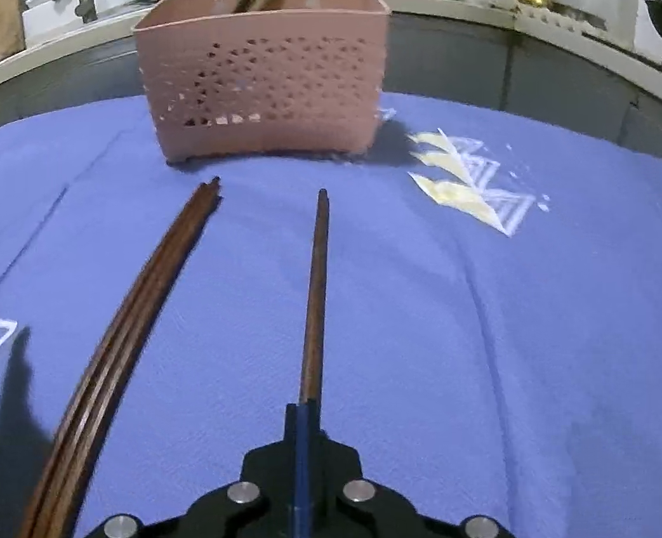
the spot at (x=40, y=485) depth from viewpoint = 9.8 cm
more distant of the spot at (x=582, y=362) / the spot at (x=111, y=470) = the spot at (x=582, y=362)
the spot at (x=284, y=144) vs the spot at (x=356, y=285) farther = the spot at (x=284, y=144)
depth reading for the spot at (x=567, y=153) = 32.3 cm
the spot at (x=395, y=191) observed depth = 23.5 cm
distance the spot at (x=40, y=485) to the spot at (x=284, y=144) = 24.4 cm
